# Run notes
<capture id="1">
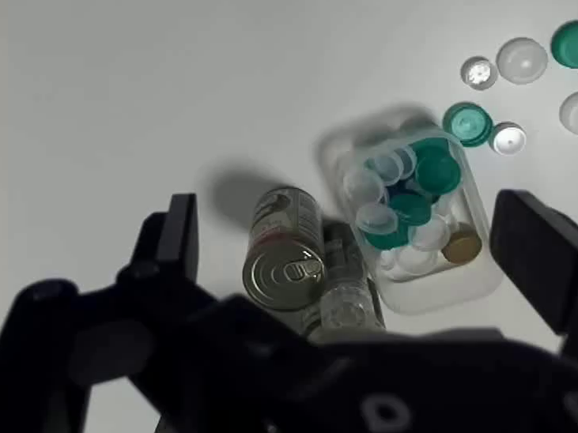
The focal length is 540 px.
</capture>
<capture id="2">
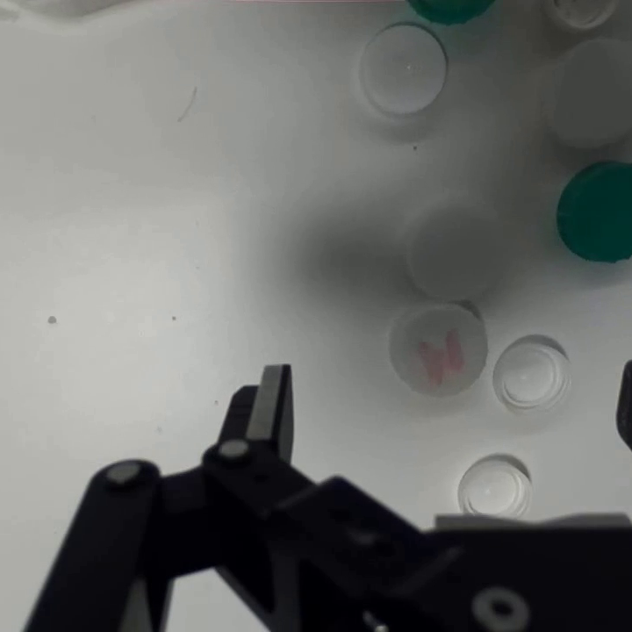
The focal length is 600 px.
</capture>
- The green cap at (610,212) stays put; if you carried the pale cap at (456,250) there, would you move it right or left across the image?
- right
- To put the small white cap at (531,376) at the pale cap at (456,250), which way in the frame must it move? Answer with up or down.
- up
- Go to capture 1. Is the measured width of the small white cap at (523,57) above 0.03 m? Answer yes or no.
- yes
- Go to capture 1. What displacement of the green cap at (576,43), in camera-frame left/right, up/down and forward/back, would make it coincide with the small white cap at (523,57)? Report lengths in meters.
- left 0.039 m, then down 0.010 m, then forward 0.014 m
